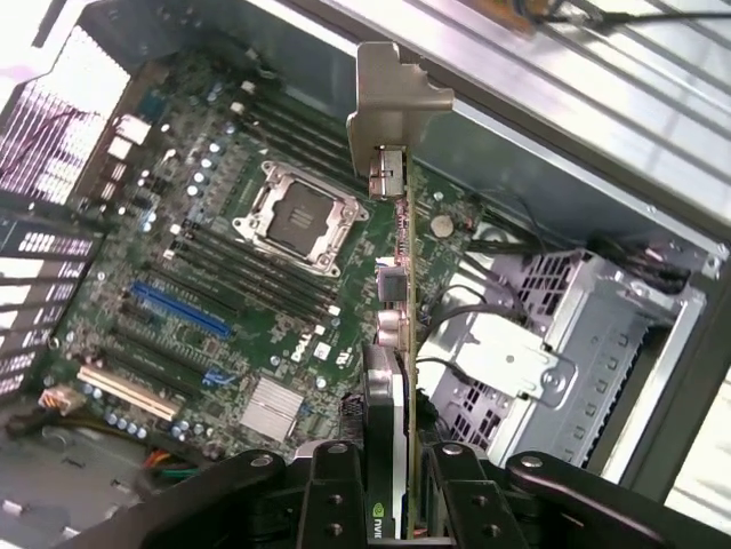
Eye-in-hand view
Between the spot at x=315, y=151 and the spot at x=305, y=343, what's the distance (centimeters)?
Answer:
Roughly 16.8 cm.
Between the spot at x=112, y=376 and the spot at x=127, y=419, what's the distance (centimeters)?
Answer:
Roughly 3.9 cm.
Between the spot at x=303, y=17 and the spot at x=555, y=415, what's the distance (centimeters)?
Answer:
Roughly 31.1 cm.
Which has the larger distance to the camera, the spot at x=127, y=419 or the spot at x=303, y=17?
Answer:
The spot at x=127, y=419.
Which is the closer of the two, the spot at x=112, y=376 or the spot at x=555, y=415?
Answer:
The spot at x=555, y=415.
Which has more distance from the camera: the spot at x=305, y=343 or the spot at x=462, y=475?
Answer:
The spot at x=305, y=343.
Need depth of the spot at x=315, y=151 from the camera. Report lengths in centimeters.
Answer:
Roughly 39.3 cm.
